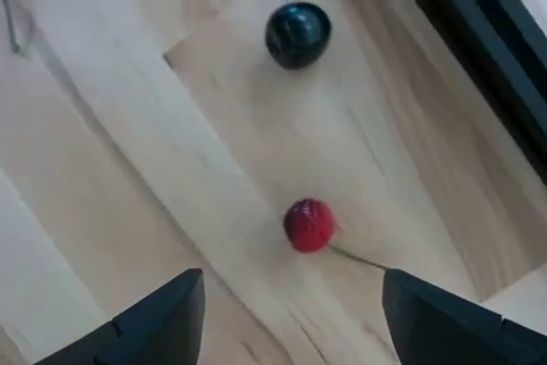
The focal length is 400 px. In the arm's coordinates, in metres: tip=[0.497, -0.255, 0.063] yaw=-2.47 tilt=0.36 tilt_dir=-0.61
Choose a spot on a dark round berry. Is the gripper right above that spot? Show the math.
Dark round berry: pixel (298, 32)
Spot straight below the gripper: (306, 262)
Offset right in the image ≈ -0.003 m
Offset up in the image ≈ 0.087 m
Image right, in the arm's axes = (cos(yaw), sin(yaw)) = (cos(-2.47), sin(-2.47)) = (-0.783, -0.622)
Image up, in the arm's axes = (-sin(yaw), cos(yaw)) = (0.622, -0.783)
Move = offset right × image right + offset up × image up = -0.003 × (-0.783, -0.622) + 0.087 × (0.622, -0.783) = (0.056, -0.066) m
Target = tip + move = (0.497, -0.255) + (0.056, -0.066) = (0.553, -0.321) m
Length of the move = √(0.056² + (-0.066)²) = 0.087 m
Lined up (within 0.02 m)? 0.087 ≥ 0.02, so no
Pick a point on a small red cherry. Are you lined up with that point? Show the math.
Small red cherry: pixel (309, 226)
Spot straight below the gripper: (306, 262)
Offset right in the image ≈ 0.001 m
Offset up in the image ≈ 0.016 m
Image right, in the arm's axes = (cos(yaw), sin(yaw)) = (cos(-2.47), sin(-2.47)) = (-0.783, -0.622)
Image up, in the arm's axes = (-sin(yaw), cos(yaw)) = (0.622, -0.783)
Move = offset right × image right + offset up × image up = 0.001 × (-0.783, -0.622) + 0.016 × (0.622, -0.783) = (0.009, -0.013) m
Target = tip + move = (0.497, -0.255) + (0.009, -0.013) = (0.506, -0.268) m
Length of the move = √(0.009² + (-0.013)²) = 0.016 m
Lined up (within 0.02 m)? 0.016 < 0.02, so yes
